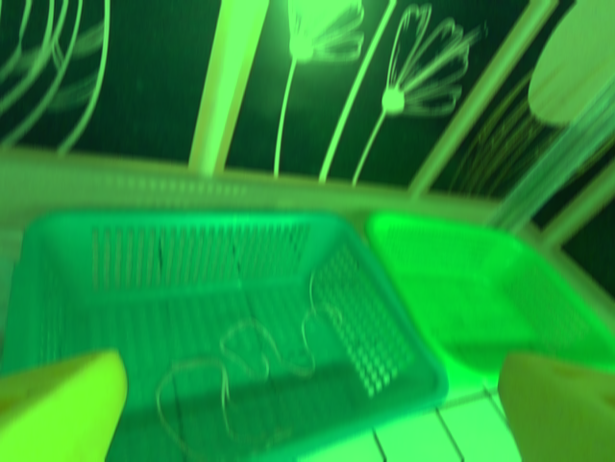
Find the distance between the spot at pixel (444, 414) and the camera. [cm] 46.5
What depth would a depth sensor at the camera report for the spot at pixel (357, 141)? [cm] 51.7
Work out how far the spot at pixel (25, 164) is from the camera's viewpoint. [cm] 38.9
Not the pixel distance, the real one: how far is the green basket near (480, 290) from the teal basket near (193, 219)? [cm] 52.3
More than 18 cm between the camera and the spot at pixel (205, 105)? yes
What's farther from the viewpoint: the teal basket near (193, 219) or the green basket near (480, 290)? green basket
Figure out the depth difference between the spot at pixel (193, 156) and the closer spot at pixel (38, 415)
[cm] 38.4
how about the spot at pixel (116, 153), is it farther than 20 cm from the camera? yes
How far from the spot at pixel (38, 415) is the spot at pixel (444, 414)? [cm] 49.3
